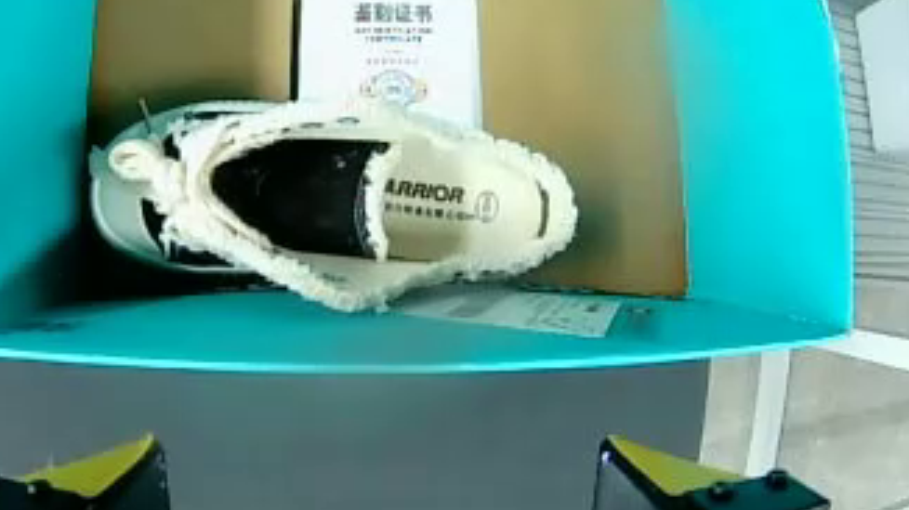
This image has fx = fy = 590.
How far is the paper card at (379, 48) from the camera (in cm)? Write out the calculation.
True span ≈ 11.2 cm
Opposite edges: (296, 48), (478, 48)
Apparent span = 478 - 296 = 182 px
Depth = focal length · true span / apparent span = 590 · 11.2 / 182 = 36.3 cm
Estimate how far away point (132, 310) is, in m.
0.269
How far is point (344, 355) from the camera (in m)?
0.200
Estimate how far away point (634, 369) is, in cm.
35.1
